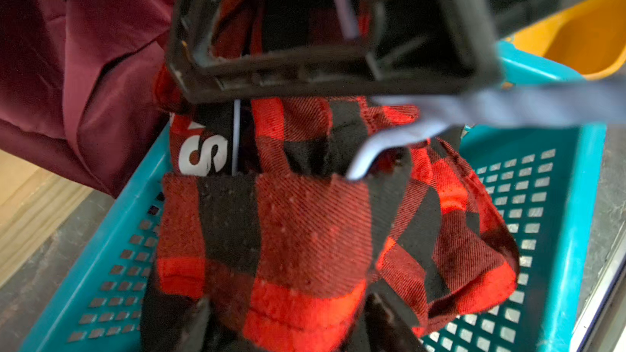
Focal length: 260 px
Laterally, the teal basket at (x=577, y=232) lies away from the gripper tips by 163 millimetres right.
The forward distance from the fingertips along the tool axis to the teal basket at (x=577, y=232) is 51 millimetres.
